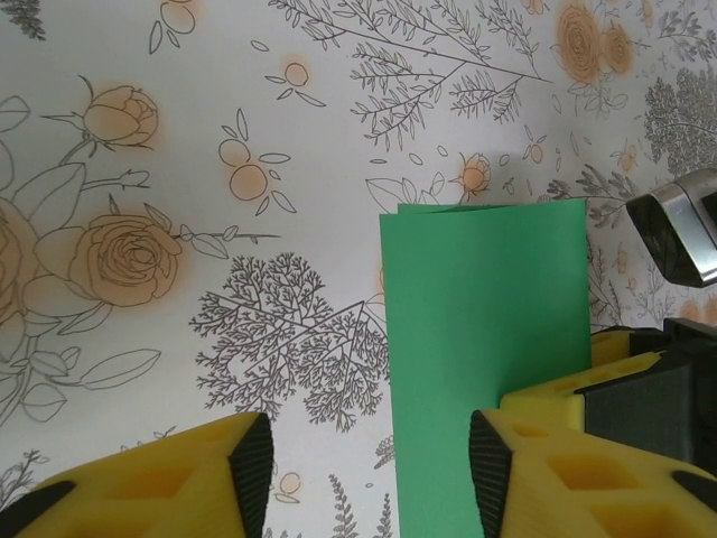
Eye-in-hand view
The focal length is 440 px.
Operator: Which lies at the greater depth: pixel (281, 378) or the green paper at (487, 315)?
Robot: the green paper at (487, 315)
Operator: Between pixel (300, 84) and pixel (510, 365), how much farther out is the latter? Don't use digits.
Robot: one inch
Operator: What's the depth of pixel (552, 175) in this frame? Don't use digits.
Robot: nine inches
